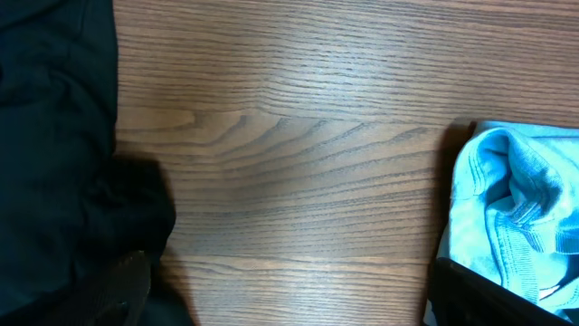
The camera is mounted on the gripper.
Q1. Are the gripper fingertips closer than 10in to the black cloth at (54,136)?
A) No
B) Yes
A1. B)

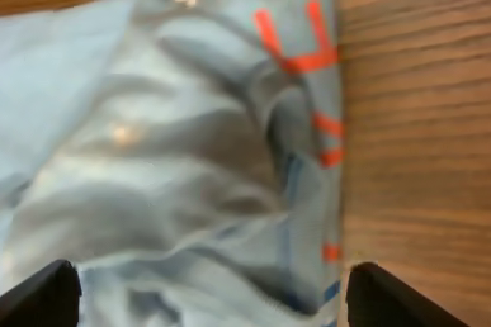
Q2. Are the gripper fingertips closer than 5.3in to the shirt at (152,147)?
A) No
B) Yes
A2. B)

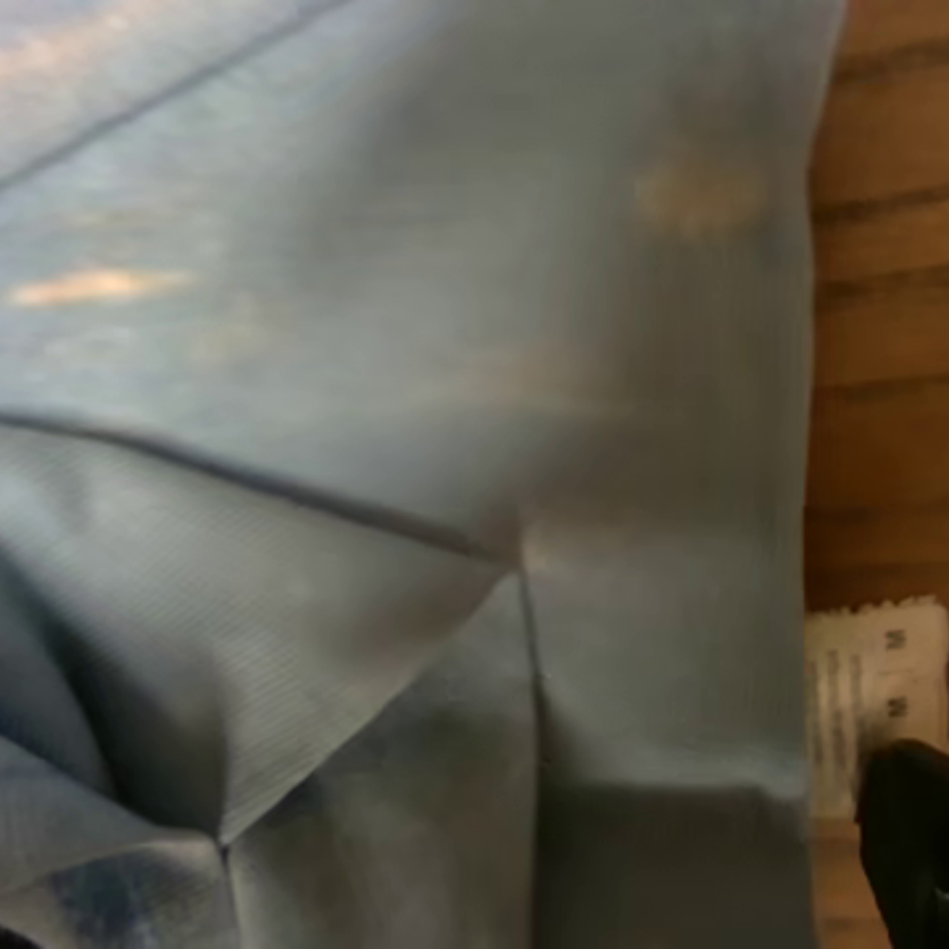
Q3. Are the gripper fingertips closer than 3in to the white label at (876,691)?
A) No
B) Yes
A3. B)

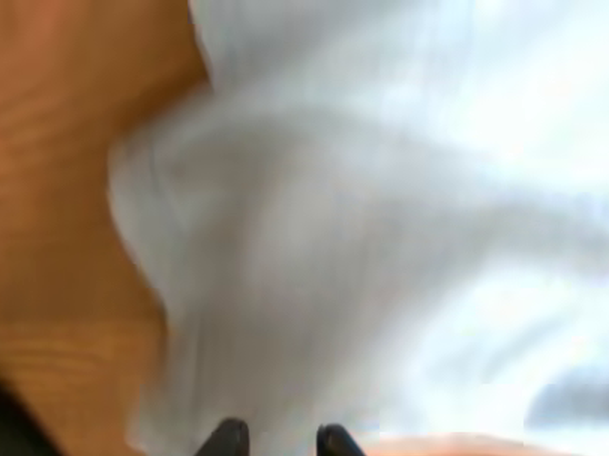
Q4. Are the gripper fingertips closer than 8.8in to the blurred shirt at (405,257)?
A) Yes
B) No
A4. A)

